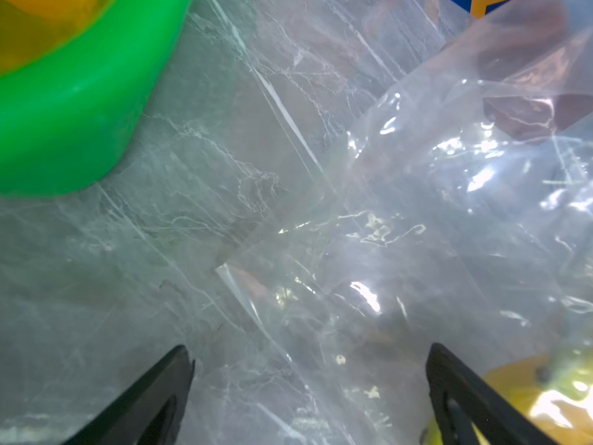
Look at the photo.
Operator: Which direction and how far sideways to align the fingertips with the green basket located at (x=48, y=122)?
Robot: 2.2in to the left
